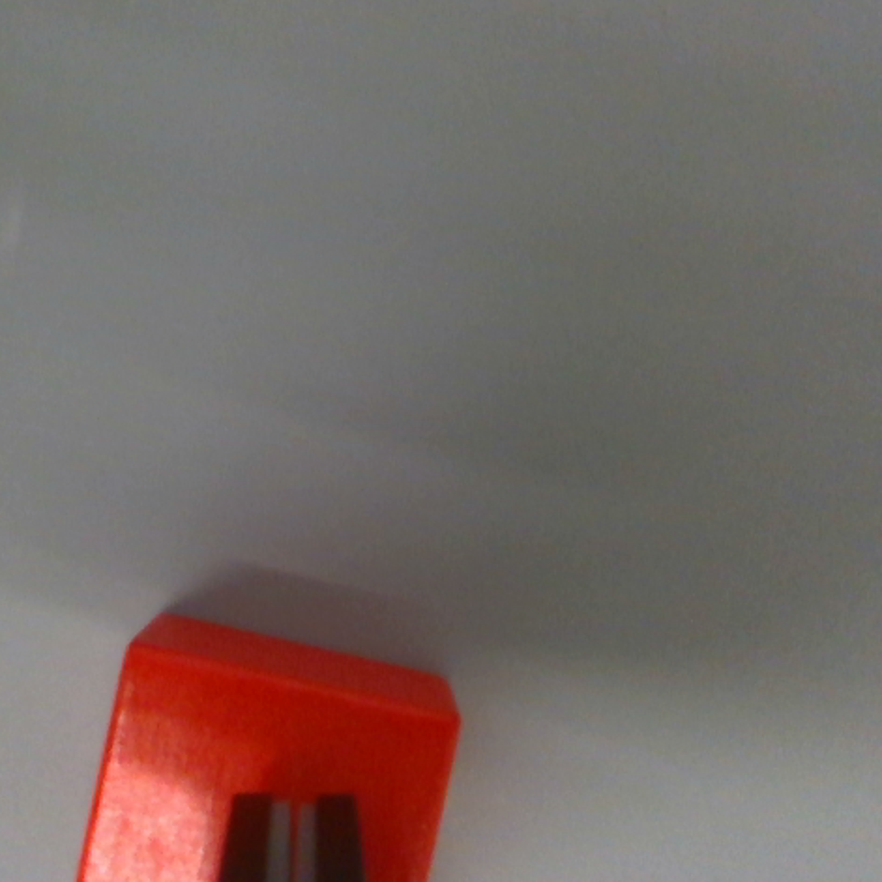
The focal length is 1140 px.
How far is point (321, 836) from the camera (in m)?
0.133
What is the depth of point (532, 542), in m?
0.163
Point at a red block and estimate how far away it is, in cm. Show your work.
Pixel: (225, 712)
Endpoints: (108, 744), (441, 815)
Size in the image = √((441 − 108)² + (815 − 744)²) = 340 px
True size ≈ 4.3 cm
Distance from the camera = focal length × true size / size in the image = 1140 × 4.3 / 340 = 14.4 cm
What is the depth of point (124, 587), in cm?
16.6
